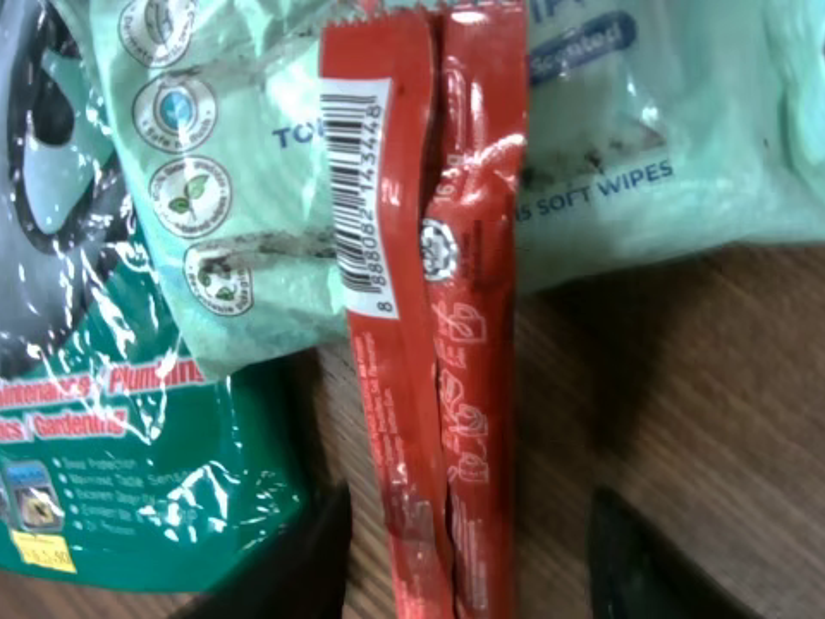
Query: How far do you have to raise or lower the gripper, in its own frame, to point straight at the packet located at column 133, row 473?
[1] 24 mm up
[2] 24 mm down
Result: [2] 24 mm down
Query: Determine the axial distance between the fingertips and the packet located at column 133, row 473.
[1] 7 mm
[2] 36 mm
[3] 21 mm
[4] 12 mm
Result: [2] 36 mm
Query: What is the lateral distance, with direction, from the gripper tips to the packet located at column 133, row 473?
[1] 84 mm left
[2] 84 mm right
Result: [1] 84 mm left
